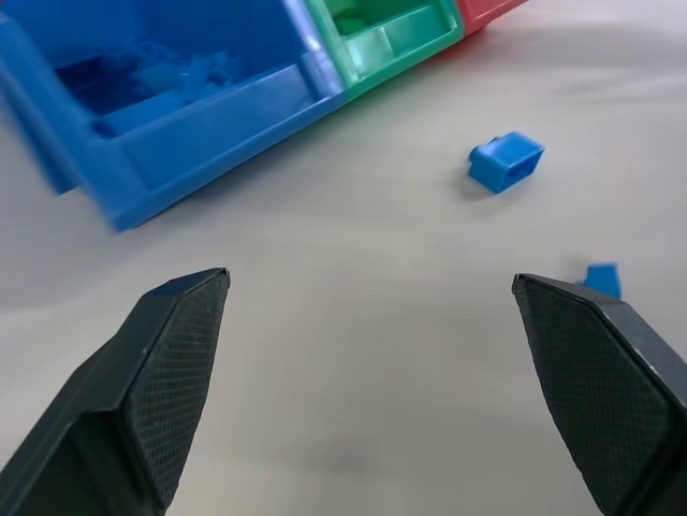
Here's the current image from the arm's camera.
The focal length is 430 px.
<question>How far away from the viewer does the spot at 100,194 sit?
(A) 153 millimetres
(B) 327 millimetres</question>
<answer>A</answer>
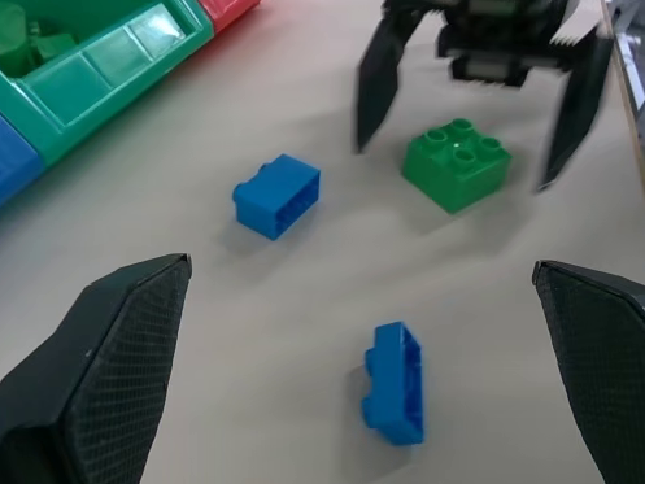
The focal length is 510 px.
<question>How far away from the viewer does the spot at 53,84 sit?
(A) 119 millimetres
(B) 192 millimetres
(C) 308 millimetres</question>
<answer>B</answer>
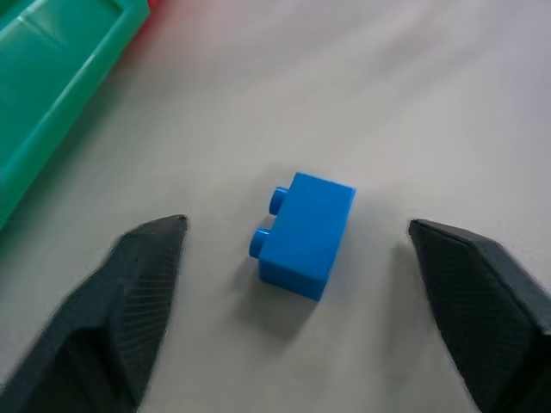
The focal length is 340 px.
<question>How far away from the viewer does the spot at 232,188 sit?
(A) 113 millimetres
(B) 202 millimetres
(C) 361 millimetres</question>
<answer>A</answer>
